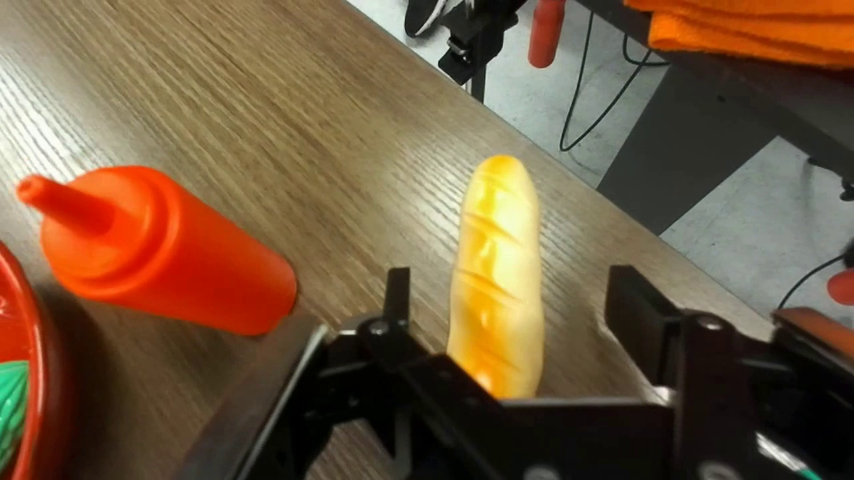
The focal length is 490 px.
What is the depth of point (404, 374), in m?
0.094
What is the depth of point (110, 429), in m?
0.197
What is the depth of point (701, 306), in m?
0.186
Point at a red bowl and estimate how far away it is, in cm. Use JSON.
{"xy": [28, 331], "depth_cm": 15.6}
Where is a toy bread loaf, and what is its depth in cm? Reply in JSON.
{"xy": [496, 302], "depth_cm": 14.5}
